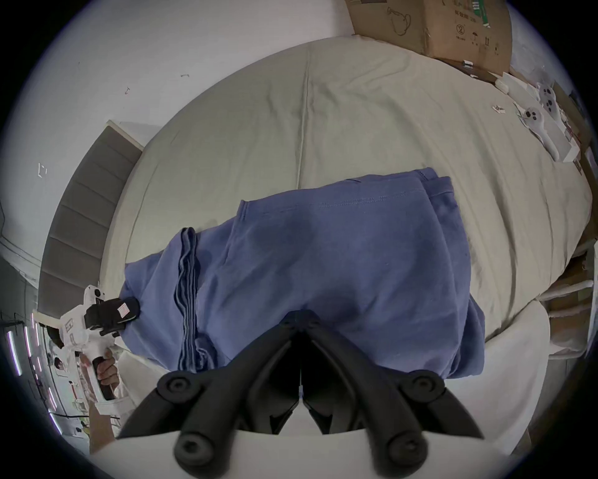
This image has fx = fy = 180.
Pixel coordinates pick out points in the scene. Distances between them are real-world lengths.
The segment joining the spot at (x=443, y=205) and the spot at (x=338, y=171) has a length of 10.6 cm.
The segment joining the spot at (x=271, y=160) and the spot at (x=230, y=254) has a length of 13.1 cm.
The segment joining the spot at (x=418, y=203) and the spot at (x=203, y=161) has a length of 33.9 cm.
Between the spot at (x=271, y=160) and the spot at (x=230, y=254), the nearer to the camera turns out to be the spot at (x=230, y=254).
